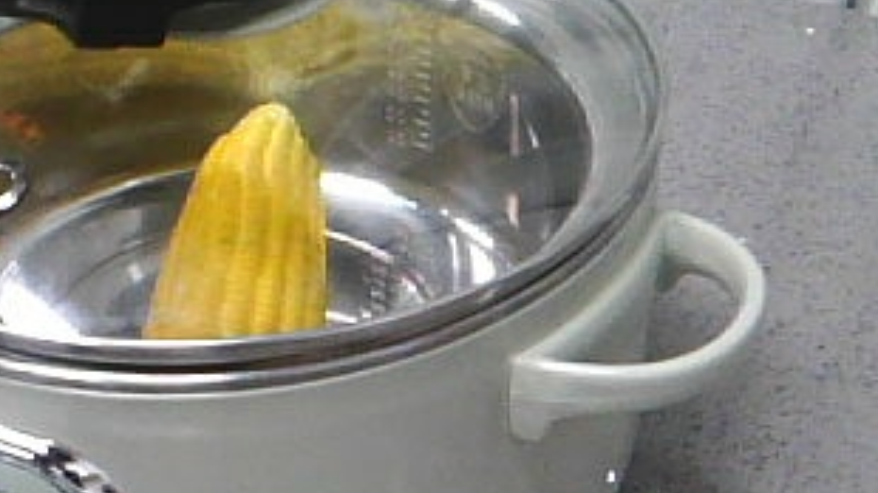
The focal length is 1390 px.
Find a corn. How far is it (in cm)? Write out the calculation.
Location: (244, 250)
Endpoints: (177, 221), (324, 221)
Span in pixels = 324 − 177 = 147 px
True span ≈ 4.5 cm
Distance = focal length × true span / span in pixels = 1390 × 4.5 / 147 = 42.6 cm
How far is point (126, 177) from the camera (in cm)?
48.8
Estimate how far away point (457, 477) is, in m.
0.324
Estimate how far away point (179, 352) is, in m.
0.294
